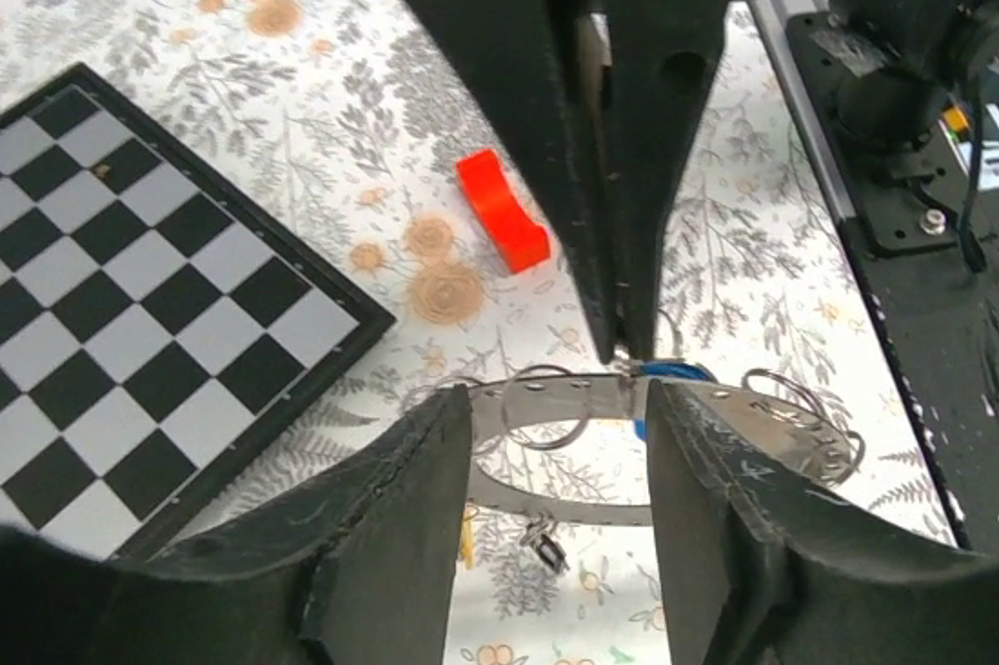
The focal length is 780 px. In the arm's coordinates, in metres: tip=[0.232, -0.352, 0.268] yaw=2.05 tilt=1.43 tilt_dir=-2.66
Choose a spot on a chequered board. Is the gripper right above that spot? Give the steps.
Chequered board: pixel (71, 329)
Where the gripper would land: (589, 627)
Offset right in the image ≈ -0.283 m
Offset up in the image ≈ 0.149 m
Image right, in the arm's axes = (cos(yaw), sin(yaw)) = (cos(2.05), sin(2.05)) = (-0.461, 0.887)
Image up, in the arm's axes = (-sin(yaw), cos(yaw)) = (-0.887, -0.461)
Move = offset right * image right + offset up * image up = -0.283 * (-0.461, 0.887) + 0.149 * (-0.887, -0.461) = (-0.002, -0.320) m
Target = tip + move = (0.232, -0.352) + (-0.002, -0.320) = (0.230, -0.672) m
Length of the move = sqrt((-0.002)^2 + (-0.320)^2) = 0.320 m
Lined up (within 0.02 m)? 0.320 >= 0.02, so no
